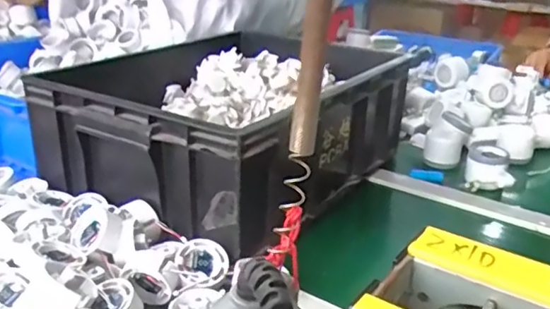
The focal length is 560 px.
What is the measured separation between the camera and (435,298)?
384 millimetres

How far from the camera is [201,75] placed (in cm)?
93.4

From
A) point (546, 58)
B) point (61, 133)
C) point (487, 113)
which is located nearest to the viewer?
point (61, 133)

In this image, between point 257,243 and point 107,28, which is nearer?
point 257,243

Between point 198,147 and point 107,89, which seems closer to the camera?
point 198,147

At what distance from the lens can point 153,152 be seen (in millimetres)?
602

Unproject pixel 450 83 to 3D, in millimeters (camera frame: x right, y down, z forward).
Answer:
(349, -141, 1106)

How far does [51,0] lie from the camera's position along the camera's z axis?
3.494 feet

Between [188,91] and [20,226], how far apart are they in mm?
374

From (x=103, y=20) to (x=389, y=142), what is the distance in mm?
615

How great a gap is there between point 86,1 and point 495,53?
5.136ft

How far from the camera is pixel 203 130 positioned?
572 millimetres

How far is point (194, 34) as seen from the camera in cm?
101.5

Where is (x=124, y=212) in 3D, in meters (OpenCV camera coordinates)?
(-0.173, 0.067, 0.641)

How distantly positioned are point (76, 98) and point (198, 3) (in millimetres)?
405

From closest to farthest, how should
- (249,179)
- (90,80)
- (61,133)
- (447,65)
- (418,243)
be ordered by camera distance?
(418,243), (249,179), (61,133), (90,80), (447,65)

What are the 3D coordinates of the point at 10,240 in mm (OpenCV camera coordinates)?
(-285, 92, 599)

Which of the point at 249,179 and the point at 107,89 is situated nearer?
the point at 249,179

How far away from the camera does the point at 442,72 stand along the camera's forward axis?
44.58 inches

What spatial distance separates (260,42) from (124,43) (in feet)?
0.854

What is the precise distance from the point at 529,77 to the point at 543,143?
0.793ft

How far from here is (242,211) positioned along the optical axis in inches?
22.56

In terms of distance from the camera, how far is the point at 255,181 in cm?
57.7
